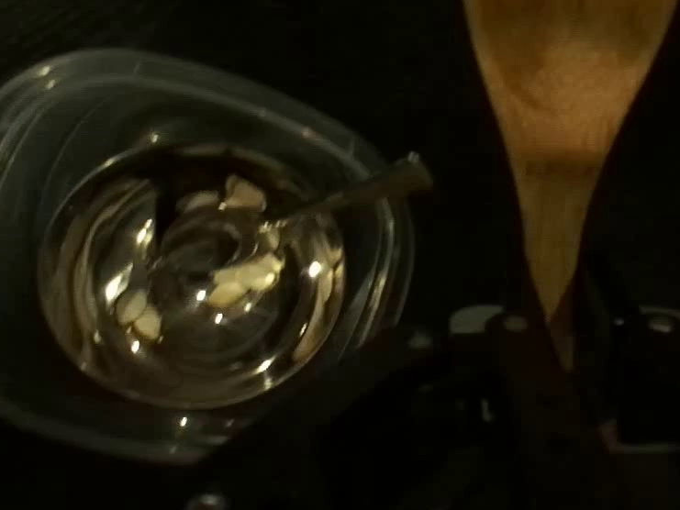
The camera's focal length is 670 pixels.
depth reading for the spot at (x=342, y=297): 30.0 cm
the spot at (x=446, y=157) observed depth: 35.2 cm
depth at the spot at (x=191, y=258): 32.2 cm
